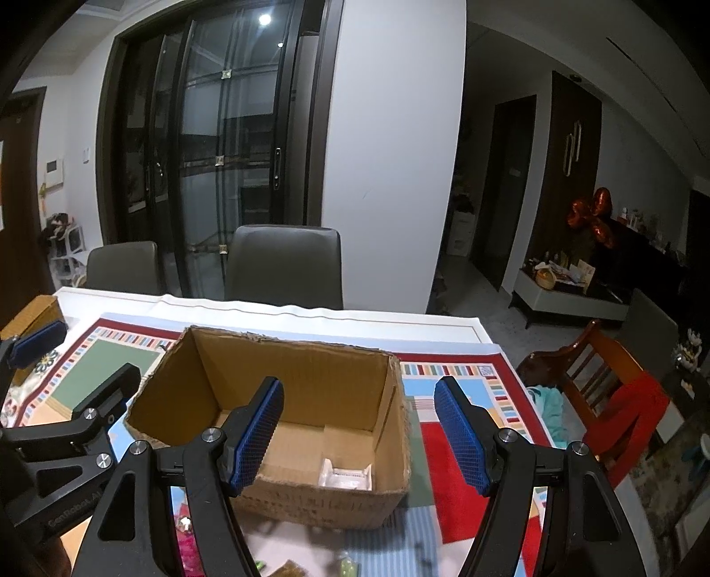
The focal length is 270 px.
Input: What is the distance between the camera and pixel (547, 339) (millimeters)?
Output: 1874 mm
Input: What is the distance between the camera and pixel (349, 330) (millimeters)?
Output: 561 mm
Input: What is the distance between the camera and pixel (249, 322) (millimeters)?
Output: 545 mm
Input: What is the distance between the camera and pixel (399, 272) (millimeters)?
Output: 1377 mm
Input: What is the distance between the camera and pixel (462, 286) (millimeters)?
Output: 2594 mm
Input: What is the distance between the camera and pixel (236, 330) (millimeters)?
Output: 518 mm
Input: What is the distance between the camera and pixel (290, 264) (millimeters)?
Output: 836 mm
